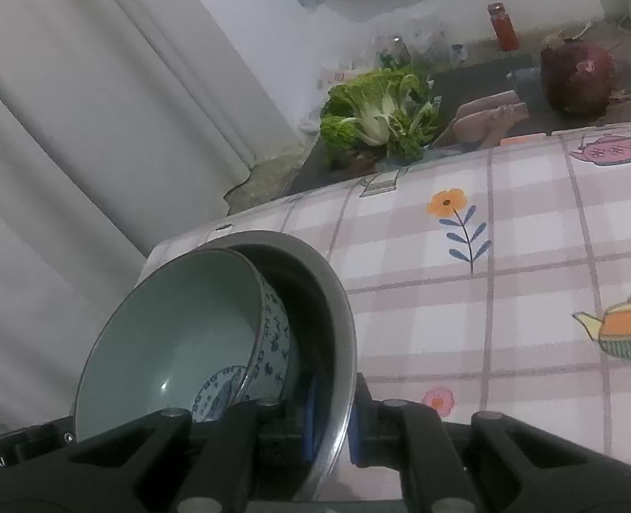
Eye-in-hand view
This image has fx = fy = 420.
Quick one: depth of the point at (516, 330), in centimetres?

24.7 centimetres

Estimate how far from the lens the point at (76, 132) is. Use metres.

1.197 metres

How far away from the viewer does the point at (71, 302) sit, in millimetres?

1162 millimetres

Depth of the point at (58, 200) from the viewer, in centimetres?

113.9 centimetres

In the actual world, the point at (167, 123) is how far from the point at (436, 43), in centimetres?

107.4 centimetres

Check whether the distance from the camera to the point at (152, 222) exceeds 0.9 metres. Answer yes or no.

yes

